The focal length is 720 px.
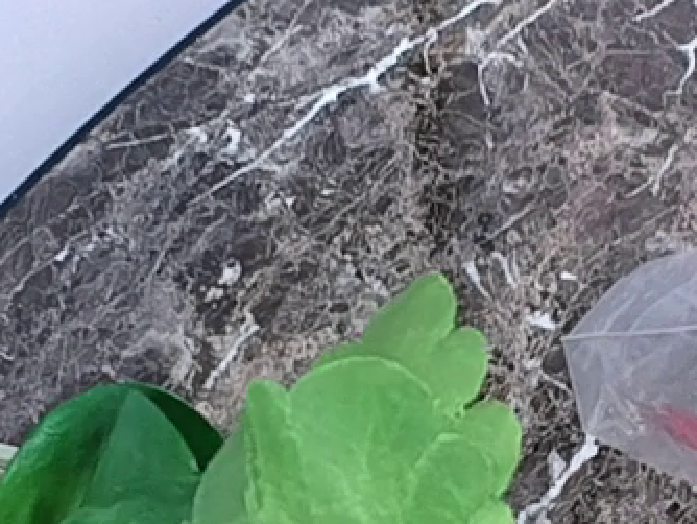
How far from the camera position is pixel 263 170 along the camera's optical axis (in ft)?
1.398

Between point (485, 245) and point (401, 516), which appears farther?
point (485, 245)

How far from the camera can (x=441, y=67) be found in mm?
466

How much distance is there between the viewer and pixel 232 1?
573mm

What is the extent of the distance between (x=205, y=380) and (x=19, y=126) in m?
0.247

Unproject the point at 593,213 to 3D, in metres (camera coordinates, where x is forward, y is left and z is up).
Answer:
(0.380, -0.135, 0.028)

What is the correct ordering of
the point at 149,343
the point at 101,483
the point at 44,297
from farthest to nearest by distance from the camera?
the point at 44,297
the point at 149,343
the point at 101,483

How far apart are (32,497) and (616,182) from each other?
1.114 feet

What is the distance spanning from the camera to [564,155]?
409mm

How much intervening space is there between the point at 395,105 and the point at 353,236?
0.355 feet

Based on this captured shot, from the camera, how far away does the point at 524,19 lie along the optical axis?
493 millimetres

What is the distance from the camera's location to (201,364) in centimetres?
35.0

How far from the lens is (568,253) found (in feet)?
1.203

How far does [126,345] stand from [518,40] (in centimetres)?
32.9

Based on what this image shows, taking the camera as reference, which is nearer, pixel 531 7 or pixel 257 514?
pixel 257 514

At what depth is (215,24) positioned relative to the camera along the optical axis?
1.804 feet

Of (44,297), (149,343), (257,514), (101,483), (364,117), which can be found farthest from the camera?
(364,117)

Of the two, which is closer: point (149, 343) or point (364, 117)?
point (149, 343)

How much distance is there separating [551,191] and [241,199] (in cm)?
17.8

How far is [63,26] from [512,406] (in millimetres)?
381

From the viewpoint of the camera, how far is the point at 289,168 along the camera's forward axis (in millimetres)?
424

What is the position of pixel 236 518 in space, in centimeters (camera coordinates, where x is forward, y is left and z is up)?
(8.5, 1.4, -3.2)

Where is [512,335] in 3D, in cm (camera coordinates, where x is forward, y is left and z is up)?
(34.2, -8.0, -3.5)
